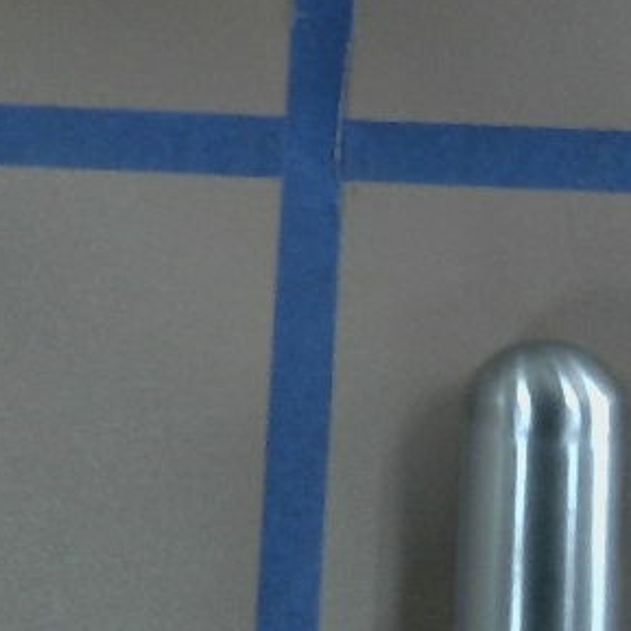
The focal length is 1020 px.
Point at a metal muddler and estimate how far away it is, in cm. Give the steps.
Pixel: (538, 540)
Edge pixels: (459, 574), (616, 577)
Span in the image = √((616 - 459)² + (577 - 574)²) = 157 px
True span ≈ 2.4 cm
Depth = focal length · true span / span in the image = 1020 · 2.4 / 157 = 15.6 cm
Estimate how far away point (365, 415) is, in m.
0.161
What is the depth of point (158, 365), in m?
0.161
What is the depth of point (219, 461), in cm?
16.1
